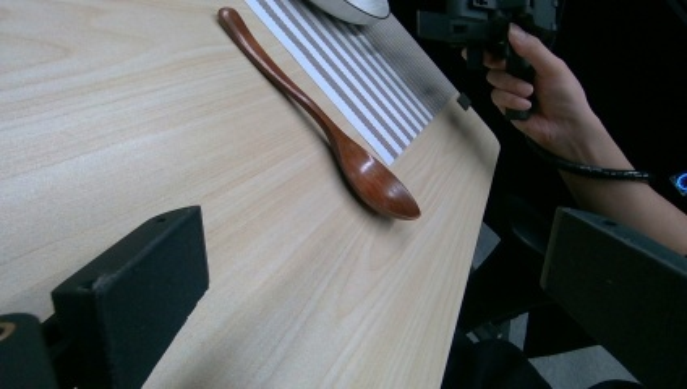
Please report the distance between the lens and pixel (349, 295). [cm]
It's about 17.6 cm away.
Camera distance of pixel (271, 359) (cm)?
Approximately 13.5 cm.
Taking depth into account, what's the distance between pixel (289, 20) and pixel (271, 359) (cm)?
About 26.1 cm, straight-line.
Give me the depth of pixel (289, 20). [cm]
The camera is 29.1 cm from pixel (289, 20).
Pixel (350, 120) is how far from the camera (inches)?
Maybe 10.6 in.
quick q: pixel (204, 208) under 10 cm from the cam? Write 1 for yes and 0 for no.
0
